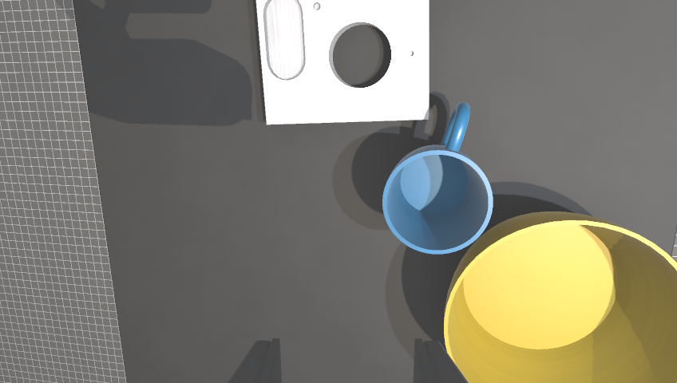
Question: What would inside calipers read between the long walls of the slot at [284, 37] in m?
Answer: ~0.03 m

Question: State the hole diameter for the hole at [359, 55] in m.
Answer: ~0.05 m

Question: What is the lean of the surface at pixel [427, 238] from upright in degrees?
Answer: ~3 degrees

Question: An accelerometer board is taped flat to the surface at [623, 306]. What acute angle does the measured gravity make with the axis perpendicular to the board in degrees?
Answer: ~69 degrees

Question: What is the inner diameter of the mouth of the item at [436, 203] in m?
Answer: ~0.07 m

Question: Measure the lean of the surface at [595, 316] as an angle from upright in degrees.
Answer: ~90 degrees

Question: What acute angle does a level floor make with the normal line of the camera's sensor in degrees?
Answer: ~72 degrees

